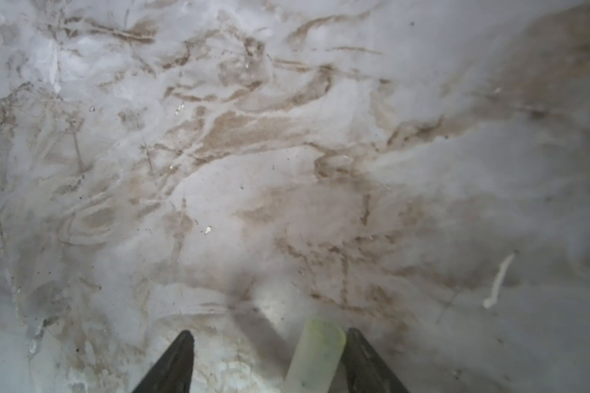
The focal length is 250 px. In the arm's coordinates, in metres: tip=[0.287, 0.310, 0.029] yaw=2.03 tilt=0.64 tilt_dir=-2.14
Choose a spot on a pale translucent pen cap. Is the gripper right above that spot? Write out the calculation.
Pale translucent pen cap: pixel (312, 370)
Going straight down, the gripper lands at: (281, 331)
Offset right in the picture: about 0.013 m
Offset up in the picture: about -0.011 m
Picture right, in the arm's axes = (cos(yaw), sin(yaw)) = (cos(2.03), sin(2.03)) = (-0.443, 0.896)
Picture up, in the arm's axes = (-sin(yaw), cos(yaw)) = (-0.896, -0.443)
Move = offset right * picture right + offset up * picture up = 0.013 * (-0.443, 0.896) + (-0.011) * (-0.896, -0.443) = (0.004, 0.017) m
Target = tip + move = (0.287, 0.310) + (0.004, 0.017) = (0.291, 0.327) m
Length of the move = sqrt(0.004^2 + 0.017^2) = 0.017 m
Lined up (within 0.02 m)? 0.017 < 0.02, so yes
